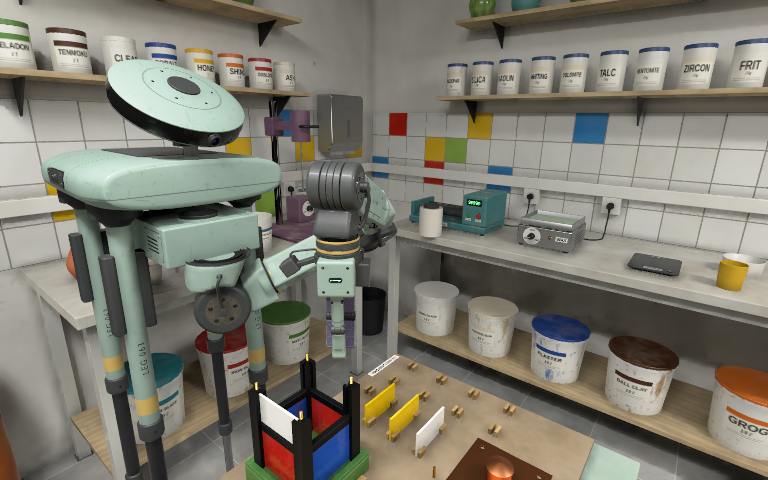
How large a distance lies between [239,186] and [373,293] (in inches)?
83.37

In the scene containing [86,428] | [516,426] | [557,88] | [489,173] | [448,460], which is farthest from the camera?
[489,173]

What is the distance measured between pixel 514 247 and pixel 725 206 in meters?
0.90

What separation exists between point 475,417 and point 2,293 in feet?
5.69

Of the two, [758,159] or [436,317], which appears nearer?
[758,159]

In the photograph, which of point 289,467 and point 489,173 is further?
point 489,173

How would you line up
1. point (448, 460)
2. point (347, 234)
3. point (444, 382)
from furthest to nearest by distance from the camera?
1. point (444, 382)
2. point (448, 460)
3. point (347, 234)

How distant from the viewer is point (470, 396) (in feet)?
2.69

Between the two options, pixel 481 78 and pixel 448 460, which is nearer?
pixel 448 460

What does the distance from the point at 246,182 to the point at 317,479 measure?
1.919ft

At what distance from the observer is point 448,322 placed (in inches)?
91.87

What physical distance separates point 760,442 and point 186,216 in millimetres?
2056

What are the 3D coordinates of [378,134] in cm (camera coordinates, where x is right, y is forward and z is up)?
(-3.9, 286.8, 74.6)

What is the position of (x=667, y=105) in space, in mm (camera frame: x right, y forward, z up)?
(1282, 1834, 608)

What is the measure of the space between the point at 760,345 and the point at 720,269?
2.381ft

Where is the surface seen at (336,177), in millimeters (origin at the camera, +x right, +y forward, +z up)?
(-63, 534, 82)

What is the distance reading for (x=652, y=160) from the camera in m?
1.91

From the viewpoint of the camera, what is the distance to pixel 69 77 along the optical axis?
4.481ft

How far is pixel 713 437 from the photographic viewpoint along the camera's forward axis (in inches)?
63.44

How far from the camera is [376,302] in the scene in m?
2.70

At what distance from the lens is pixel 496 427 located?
0.74 metres

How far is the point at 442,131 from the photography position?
255.3 cm

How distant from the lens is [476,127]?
7.903 feet
